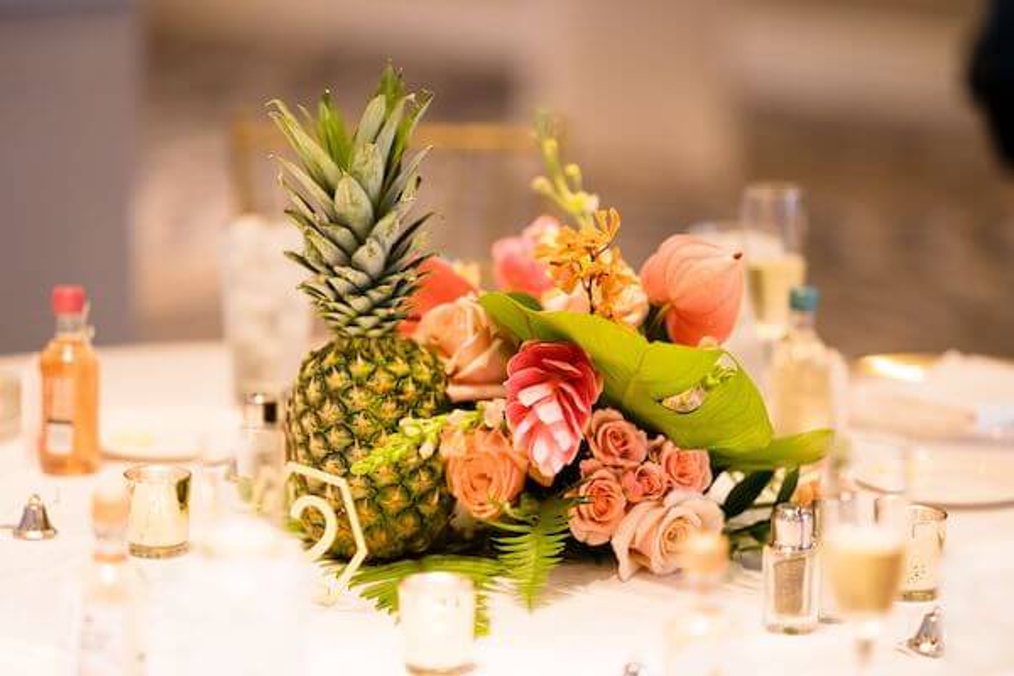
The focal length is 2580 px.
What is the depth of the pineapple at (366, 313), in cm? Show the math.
Endpoints: (388, 68), (416, 555)
Actual size: about 29.5 cm
Size in the image = sqrt((416 - 388)^2 + (555 - 68)^2) = 488 px
Distance from the camera = focal length * actual size / size in the image = 2580 * 29.5 / 488 = 156.0 cm
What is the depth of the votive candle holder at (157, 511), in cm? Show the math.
Endpoints: (157, 464), (157, 559)
Actual size: about 5.9 cm
Size in the image = 559 - 464 = 95 px
Distance from the camera = focal length * actual size / size in the image = 2580 * 5.9 / 95 = 160.2 cm
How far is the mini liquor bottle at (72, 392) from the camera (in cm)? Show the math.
Endpoints: (68, 285), (68, 475)
Actual size: about 13.1 cm
Size in the image = 475 - 285 = 190 px
Distance from the camera = focal length * actual size / size in the image = 2580 * 13.1 / 190 = 177.9 cm
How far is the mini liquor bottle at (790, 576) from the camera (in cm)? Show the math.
Endpoints: (790, 503), (790, 634)
Actual size: about 7.5 cm
Size in the image = 634 - 503 = 131 px
Distance from the camera = focal length * actual size / size in the image = 2580 * 7.5 / 131 = 147.7 cm
